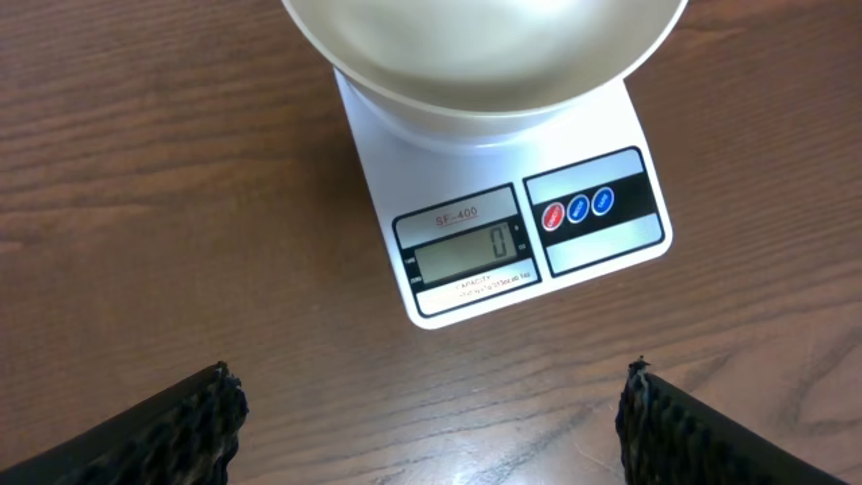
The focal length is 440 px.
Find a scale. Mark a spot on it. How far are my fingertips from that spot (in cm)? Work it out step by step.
Where the fingertips would meet: pixel (430, 398), depth ≈ 9.5 cm
Scale: pixel (521, 214), depth ≈ 23.3 cm
Ahead = object depth − fingertip depth = 23.3 − 9.5 = 13.8 cm
Right of the fingertips ≈ 4.7 cm
Down from the fingertips ≈ -4.9 cm
Total distance = √(ahead² + right² + down²) = √(13.8² + 4.7² + (-4.9)²) = 15.4 cm
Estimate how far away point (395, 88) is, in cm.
21.1
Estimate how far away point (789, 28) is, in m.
0.272
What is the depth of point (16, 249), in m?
0.243
